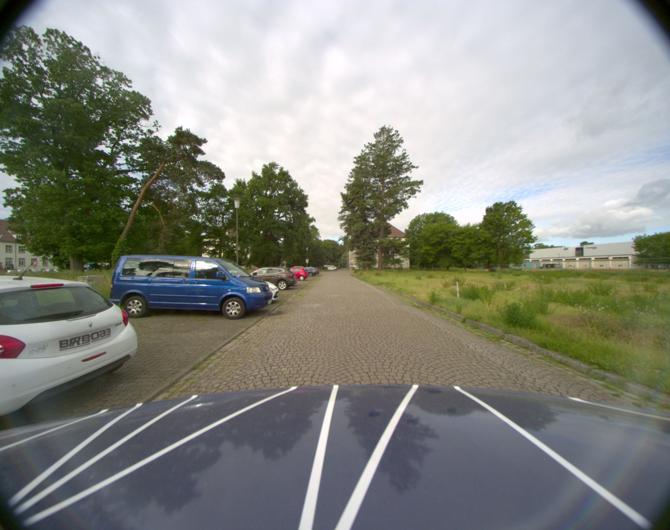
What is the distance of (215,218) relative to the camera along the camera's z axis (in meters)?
47.6

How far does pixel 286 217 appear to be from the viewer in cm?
5400

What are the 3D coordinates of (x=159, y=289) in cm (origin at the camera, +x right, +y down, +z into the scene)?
(-535, 66, 711)

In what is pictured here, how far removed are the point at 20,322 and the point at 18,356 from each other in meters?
0.43

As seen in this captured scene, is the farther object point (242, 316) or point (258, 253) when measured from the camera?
point (258, 253)

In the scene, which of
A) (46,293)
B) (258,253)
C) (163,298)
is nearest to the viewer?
(46,293)

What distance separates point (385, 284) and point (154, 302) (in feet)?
49.5

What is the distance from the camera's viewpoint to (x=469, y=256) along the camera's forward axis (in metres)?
47.0

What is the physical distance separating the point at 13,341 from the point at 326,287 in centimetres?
1588

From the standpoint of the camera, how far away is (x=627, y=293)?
12.1 metres

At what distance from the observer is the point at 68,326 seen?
107 inches

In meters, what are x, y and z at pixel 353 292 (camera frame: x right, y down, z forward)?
(1.08, 1.54, 14.45)

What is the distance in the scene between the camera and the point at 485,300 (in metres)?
8.32

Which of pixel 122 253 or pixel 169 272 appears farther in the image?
pixel 122 253

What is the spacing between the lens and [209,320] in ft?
25.1

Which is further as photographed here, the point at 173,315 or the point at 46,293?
the point at 173,315

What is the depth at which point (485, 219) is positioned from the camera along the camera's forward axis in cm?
3893

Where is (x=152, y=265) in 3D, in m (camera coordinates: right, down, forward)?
(-5.62, -0.05, 7.17)

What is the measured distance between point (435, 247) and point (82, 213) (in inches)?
2286

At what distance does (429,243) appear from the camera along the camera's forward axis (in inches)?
2145

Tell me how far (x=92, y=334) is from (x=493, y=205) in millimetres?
46266

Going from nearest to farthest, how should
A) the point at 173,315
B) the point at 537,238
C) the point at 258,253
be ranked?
the point at 173,315 → the point at 537,238 → the point at 258,253

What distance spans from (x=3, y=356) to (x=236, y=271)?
260 inches
